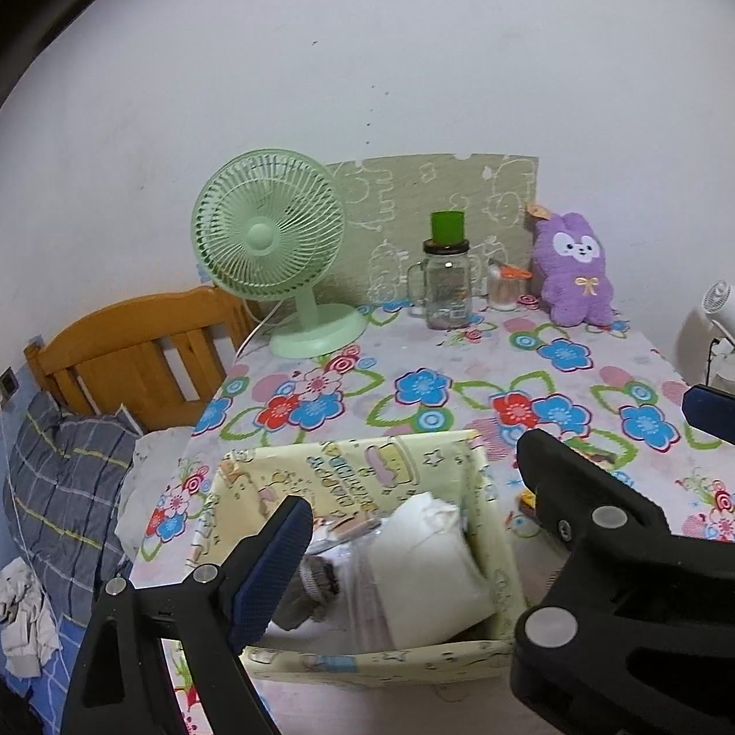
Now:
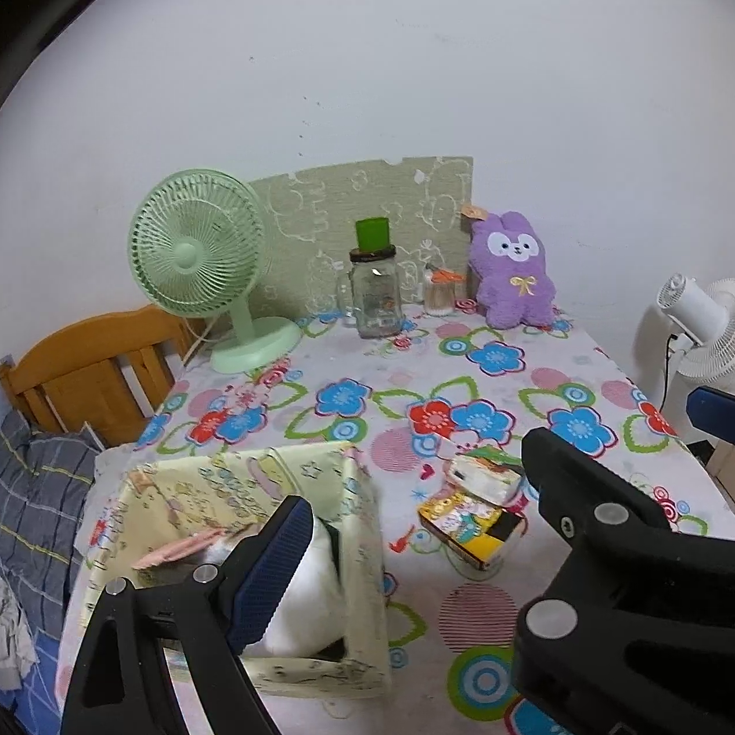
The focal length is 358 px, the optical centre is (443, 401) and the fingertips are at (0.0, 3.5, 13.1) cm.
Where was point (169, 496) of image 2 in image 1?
[262, 485]
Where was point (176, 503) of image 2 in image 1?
[268, 492]
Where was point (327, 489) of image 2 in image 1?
[444, 477]
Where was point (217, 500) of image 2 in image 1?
[320, 489]
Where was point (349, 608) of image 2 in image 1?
[511, 589]
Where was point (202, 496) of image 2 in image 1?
[304, 484]
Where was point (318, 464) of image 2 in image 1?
[442, 452]
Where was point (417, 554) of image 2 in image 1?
[519, 538]
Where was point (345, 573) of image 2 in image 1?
[495, 556]
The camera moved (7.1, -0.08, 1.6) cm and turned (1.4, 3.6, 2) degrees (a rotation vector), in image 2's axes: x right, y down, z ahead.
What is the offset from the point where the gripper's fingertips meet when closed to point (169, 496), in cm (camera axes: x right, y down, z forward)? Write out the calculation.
In image 1: (262, 485)
Lens distortion: too large to triangulate
Depth by eye ≈ 22.8 cm
Right of the camera ≈ -23.0 cm
Down from the camera ≈ 7.9 cm
From the fingertips = (right, down, depth) - fingertips = (-23.0, 7.9, 22.8) - (0.0, 3.5, 13.1) = (-23.0, 4.4, 9.7) cm
Between the fingers? no
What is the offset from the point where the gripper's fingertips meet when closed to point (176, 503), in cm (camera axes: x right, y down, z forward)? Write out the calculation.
In image 1: (268, 492)
Lens distortion: too large to triangulate
Depth by eye ≈ 23.3 cm
Right of the camera ≈ -22.7 cm
Down from the camera ≈ 8.6 cm
From the fingertips = (right, down, depth) - fingertips = (-22.7, 8.6, 23.3) - (0.0, 3.5, 13.1) = (-22.7, 5.1, 10.2) cm
Between the fingers? no
